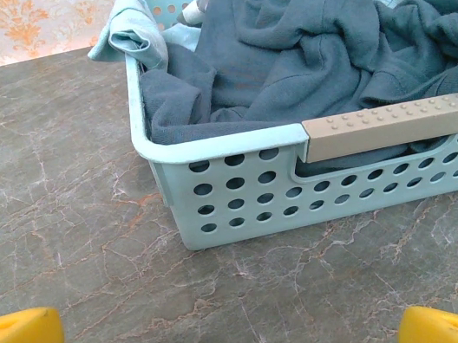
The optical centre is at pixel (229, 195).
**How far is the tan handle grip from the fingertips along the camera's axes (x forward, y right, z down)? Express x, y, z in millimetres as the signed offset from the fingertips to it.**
36, 64, -62

